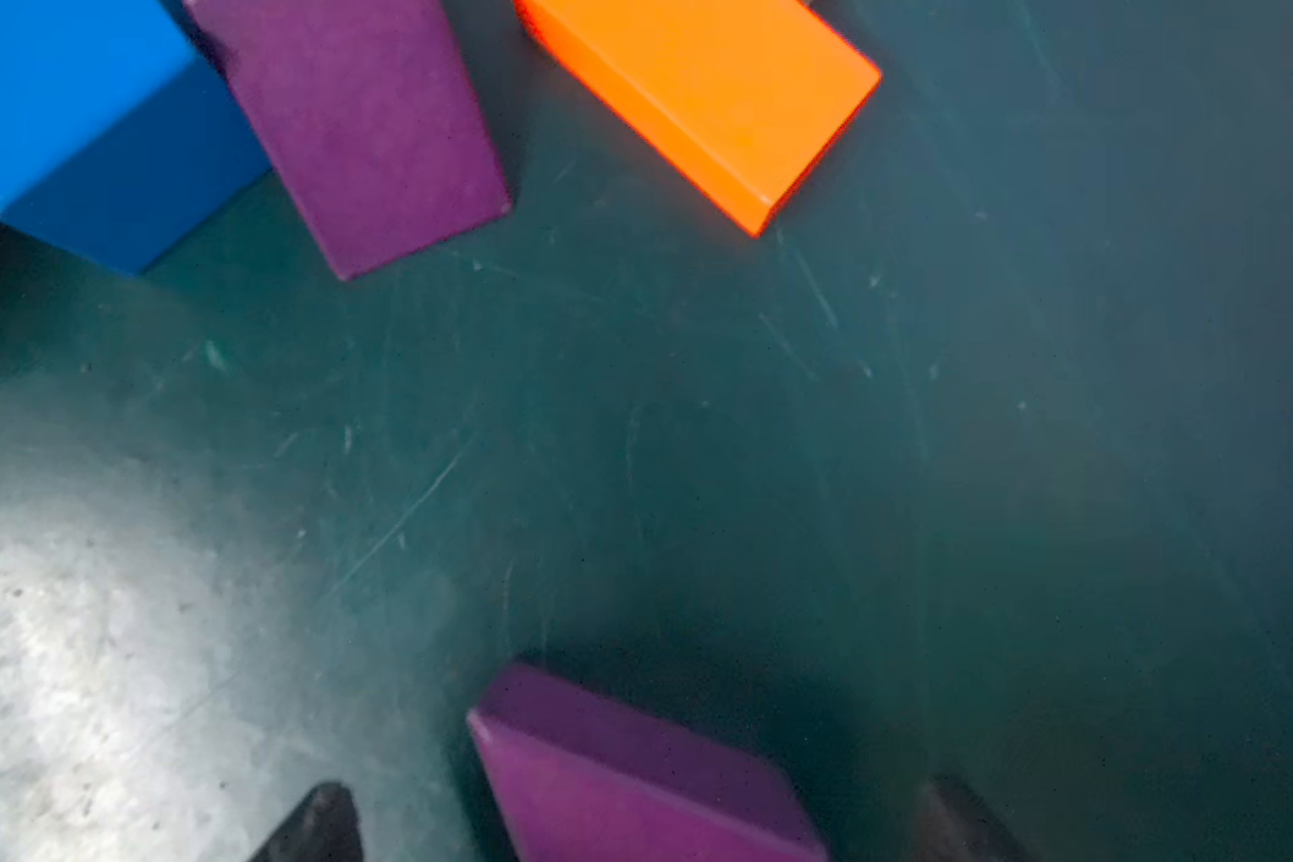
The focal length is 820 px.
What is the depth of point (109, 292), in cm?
12.6
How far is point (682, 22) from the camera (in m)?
0.12
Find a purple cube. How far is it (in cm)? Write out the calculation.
Pixel: (318, 10)
Endpoints: (251, 124), (454, 38)
Size in pixels = √((454 − 251)² + (124 − 38)²) = 220 px
Real size ≈ 2.9 cm
Distance from the camera = focal length × real size ÷ size in pixels = 820 × 2.9 ÷ 220 = 10.8 cm
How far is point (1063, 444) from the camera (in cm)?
12.1
